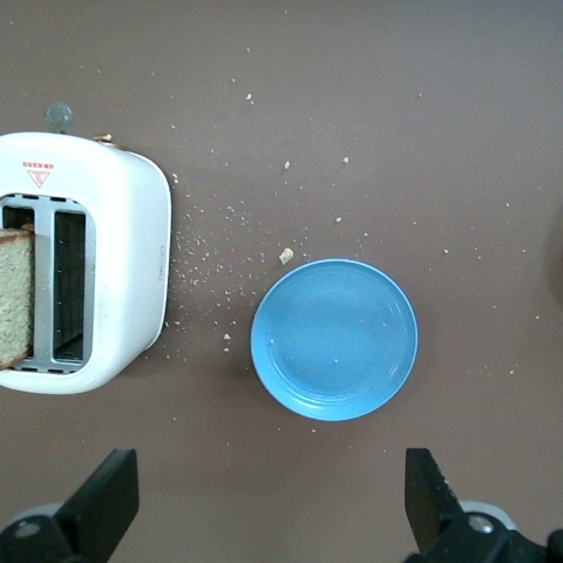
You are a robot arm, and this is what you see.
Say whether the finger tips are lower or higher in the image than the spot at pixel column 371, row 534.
higher

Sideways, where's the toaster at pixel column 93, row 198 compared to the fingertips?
left by 15.8 cm

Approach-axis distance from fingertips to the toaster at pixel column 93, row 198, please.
21.2 cm

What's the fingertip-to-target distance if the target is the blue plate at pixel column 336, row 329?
39.3 cm

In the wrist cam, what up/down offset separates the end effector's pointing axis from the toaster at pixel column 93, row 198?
up by 11.5 cm

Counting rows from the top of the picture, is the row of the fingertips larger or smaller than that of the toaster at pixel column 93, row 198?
larger

